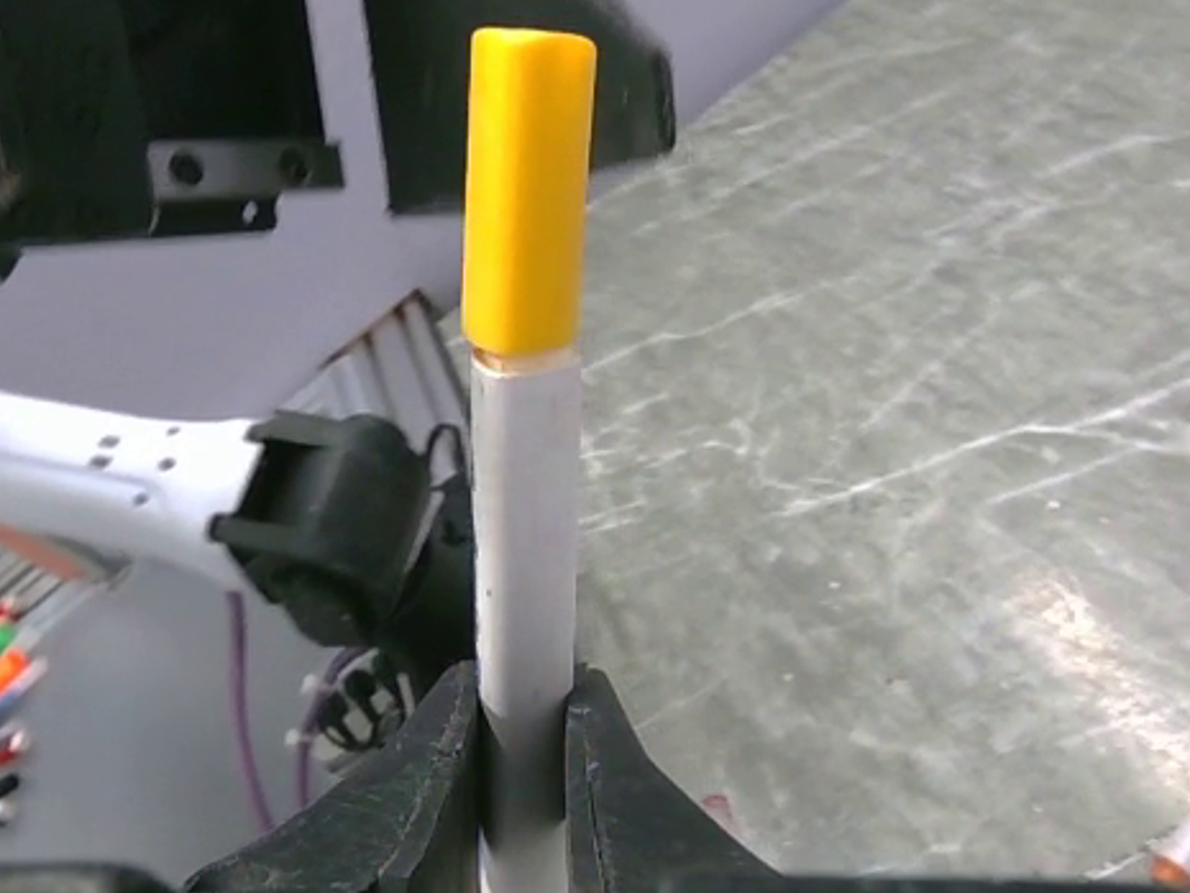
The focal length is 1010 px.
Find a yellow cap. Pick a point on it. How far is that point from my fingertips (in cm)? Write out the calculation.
Where the fingertips would meet: pixel (525, 692), depth: about 14.9 cm
Yellow cap: pixel (533, 75), depth: about 9.4 cm
Forward = object depth - fingertip depth = 9.4 - 14.9 = -5.5 cm
Right of the fingertips: about 0.3 cm
Down from the fingertips: about -6.5 cm
Distance = sqrt(forward^2 + right^2 + down^2) = sqrt((-5.5)^2 + 0.3^2 + (-6.5)^2) = 8.5 cm
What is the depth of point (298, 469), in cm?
42.0
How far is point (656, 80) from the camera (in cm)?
12.4
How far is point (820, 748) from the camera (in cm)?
39.4
